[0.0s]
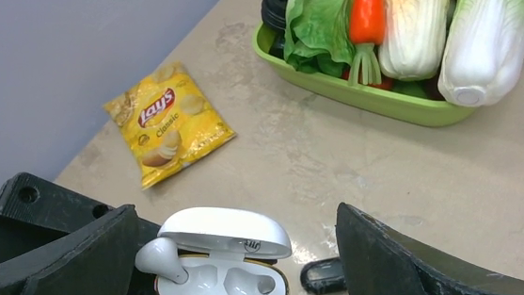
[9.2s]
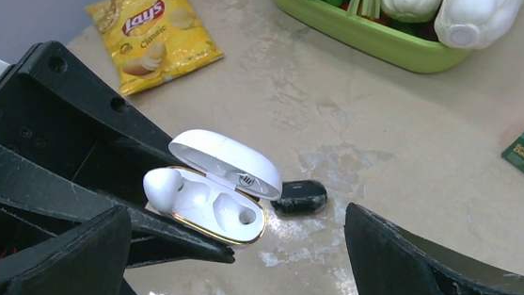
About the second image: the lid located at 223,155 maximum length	0.05 m
